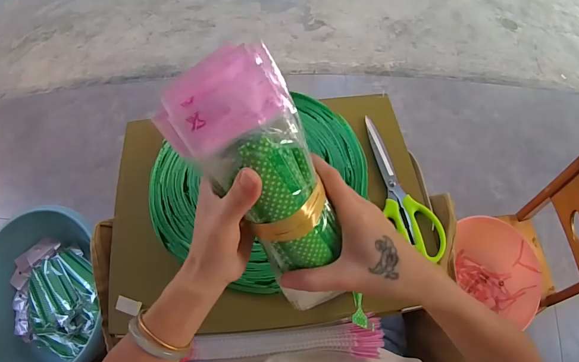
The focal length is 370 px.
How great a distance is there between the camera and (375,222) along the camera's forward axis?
278 millimetres

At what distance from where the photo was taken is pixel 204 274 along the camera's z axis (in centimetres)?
26.5

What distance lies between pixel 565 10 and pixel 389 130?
7.689 feet

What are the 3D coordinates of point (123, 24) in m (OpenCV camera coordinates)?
(-0.810, -0.761, 1.535)

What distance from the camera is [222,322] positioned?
0.41 meters

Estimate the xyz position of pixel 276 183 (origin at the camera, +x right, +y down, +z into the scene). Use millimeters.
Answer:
(-9, 2, 244)

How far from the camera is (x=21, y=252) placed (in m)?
0.62

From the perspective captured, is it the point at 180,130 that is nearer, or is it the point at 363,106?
the point at 180,130

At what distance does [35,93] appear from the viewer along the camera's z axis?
129.1 centimetres

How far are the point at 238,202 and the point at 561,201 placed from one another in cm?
68.1

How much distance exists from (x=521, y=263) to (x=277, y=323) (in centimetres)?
52.2

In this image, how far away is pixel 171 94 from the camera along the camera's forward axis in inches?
8.97

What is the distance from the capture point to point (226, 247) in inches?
10.27

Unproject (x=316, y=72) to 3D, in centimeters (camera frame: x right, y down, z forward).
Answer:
(10.0, -40.3, 132.0)

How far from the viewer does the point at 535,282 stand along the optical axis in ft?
1.89

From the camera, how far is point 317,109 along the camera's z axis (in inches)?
20.10

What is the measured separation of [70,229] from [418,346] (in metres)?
0.70

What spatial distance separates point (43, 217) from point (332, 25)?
4.444ft

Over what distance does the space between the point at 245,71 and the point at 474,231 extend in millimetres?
603
